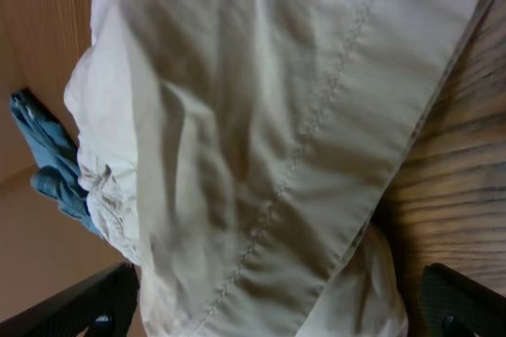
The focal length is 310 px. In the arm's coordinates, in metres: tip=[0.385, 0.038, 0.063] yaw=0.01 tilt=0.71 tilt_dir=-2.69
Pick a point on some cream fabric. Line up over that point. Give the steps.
Cream fabric: at (279, 88)
Where the gripper would land: (336, 209)
Gap right in the image ~ -0.035 m
Gap up in the image ~ 0.036 m
Image right, in the arm's axes = (cos(yaw), sin(yaw)) = (cos(0.01), sin(0.01)) = (1.000, 0.010)
Image up, in the arm's axes = (-sin(yaw), cos(yaw)) = (-0.010, 1.000)
Move = gap right * image right + gap up * image up = -0.035 * (1.000, 0.010) + 0.036 * (-0.010, 1.000) = (-0.035, 0.036) m
Goal = tip + move = (0.385, 0.038) + (-0.035, 0.036) = (0.350, 0.074) m
Length of the move = sqrt((-0.035)**2 + 0.036**2) = 0.050 m
Already lined up (within 0.02 m)? 0.050 >= 0.02, so no
